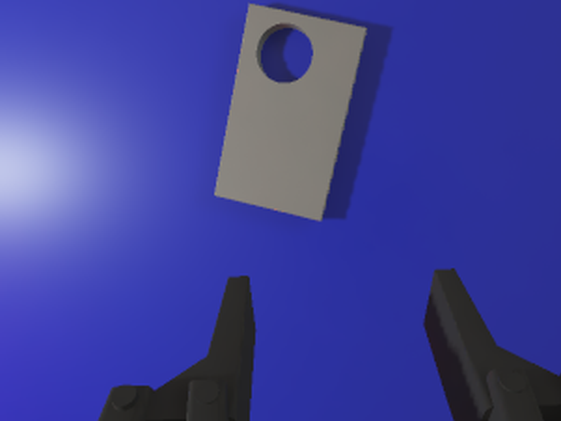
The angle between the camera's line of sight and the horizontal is 78°.
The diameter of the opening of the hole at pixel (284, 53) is 1.3 in.
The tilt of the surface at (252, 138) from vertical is 90°.
